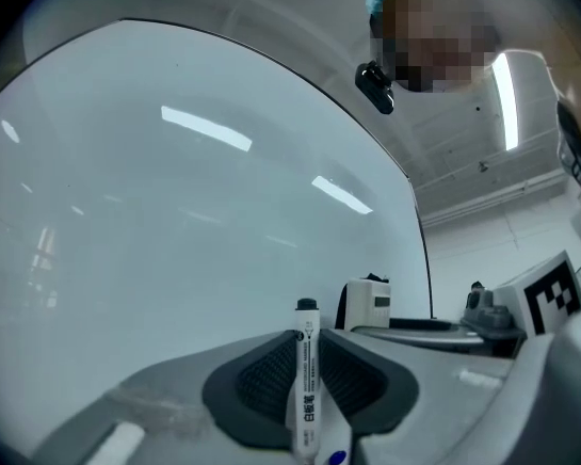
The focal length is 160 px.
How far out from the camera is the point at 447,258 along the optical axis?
6.542 feet

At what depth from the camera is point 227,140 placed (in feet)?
0.60

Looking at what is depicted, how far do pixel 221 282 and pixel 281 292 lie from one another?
0.06m

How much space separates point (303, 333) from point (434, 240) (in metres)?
3.44

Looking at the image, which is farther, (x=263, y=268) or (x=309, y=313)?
(x=263, y=268)

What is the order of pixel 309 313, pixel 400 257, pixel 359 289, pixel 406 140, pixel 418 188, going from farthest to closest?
pixel 418 188
pixel 406 140
pixel 400 257
pixel 359 289
pixel 309 313

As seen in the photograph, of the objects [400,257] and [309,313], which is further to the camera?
[400,257]

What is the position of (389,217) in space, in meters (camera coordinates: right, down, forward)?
(0.247, -0.042, 0.363)

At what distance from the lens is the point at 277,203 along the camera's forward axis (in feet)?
0.64

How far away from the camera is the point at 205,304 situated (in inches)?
4.76

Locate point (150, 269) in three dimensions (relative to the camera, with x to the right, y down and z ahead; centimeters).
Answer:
(-11.5, 2.8, 10.7)

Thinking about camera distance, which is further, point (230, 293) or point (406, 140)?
point (406, 140)

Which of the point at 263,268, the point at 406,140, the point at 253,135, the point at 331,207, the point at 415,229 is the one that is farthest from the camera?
the point at 406,140

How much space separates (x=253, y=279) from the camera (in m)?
0.15

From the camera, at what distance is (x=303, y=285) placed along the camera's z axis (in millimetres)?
176

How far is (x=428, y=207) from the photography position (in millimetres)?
2529

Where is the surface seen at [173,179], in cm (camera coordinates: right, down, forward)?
(-11.5, -5.3, 13.8)

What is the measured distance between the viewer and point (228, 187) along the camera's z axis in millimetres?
167

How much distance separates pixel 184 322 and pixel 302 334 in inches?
3.76

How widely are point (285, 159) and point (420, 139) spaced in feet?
9.55

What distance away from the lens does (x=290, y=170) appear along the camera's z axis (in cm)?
22.3

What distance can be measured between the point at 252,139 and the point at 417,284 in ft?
1.68

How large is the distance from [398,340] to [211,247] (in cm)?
16.9
